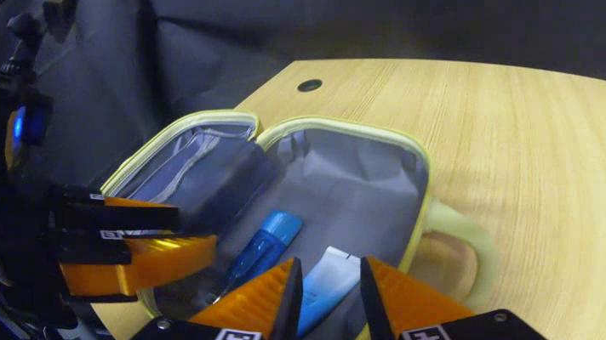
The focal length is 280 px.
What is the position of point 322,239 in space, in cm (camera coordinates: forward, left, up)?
(27.6, -1.9, -8.1)

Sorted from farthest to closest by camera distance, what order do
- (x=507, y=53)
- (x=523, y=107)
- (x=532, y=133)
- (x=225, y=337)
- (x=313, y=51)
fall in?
1. (x=313, y=51)
2. (x=507, y=53)
3. (x=523, y=107)
4. (x=532, y=133)
5. (x=225, y=337)

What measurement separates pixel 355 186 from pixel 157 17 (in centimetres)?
77.6

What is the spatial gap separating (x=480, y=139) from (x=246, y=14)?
56.1 centimetres

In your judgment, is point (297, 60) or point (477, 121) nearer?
point (477, 121)

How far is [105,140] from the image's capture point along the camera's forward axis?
59.9 centimetres

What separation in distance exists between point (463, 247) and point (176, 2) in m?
0.834

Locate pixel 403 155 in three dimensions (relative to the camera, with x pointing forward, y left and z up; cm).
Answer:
(26.0, -9.9, 1.4)

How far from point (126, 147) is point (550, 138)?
2.994ft

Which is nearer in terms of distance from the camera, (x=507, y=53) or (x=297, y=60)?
(x=507, y=53)

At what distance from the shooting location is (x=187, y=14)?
0.575 metres

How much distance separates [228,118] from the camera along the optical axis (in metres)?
0.404

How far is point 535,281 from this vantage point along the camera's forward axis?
0.550 feet

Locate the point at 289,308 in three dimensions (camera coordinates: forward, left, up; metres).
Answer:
(0.100, 0.007, -0.065)

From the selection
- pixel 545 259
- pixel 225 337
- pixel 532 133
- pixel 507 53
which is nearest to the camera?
pixel 225 337

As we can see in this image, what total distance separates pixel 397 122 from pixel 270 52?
403 millimetres

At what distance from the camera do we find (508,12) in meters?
0.275

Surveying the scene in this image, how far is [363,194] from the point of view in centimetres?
29.7

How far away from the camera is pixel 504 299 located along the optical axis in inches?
6.83

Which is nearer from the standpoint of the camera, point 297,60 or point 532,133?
point 532,133

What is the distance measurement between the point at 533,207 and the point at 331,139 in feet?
0.828

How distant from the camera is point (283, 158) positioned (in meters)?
0.353

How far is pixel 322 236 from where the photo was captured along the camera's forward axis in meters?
0.278
